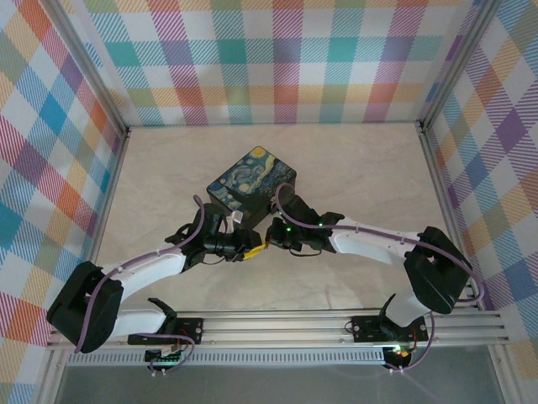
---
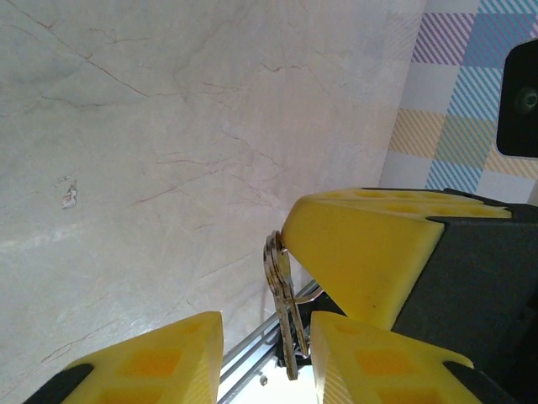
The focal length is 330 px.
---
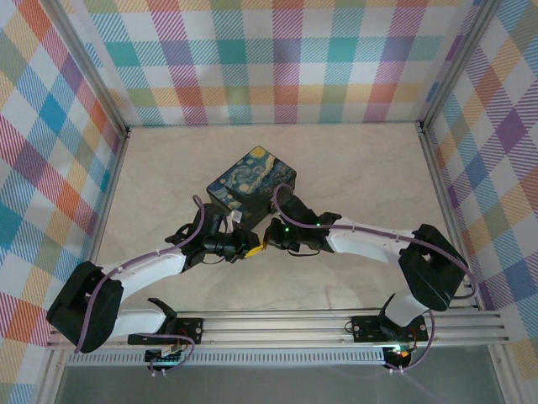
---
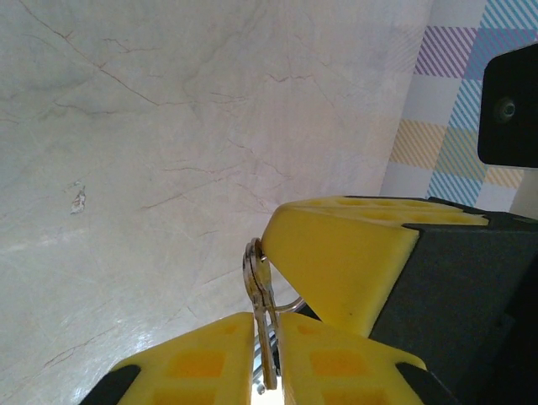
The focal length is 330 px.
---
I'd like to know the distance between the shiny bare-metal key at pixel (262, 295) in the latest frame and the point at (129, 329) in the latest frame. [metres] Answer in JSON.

{"result_m": 0.11}

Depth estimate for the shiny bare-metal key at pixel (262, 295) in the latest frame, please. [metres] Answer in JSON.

{"result_m": 0.10}

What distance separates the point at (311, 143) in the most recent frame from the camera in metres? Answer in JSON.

{"result_m": 0.30}

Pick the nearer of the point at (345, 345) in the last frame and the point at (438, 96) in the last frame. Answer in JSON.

{"result": "point at (345, 345) in the last frame"}

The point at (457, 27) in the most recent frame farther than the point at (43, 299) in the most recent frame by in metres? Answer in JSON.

{"result_m": 0.47}

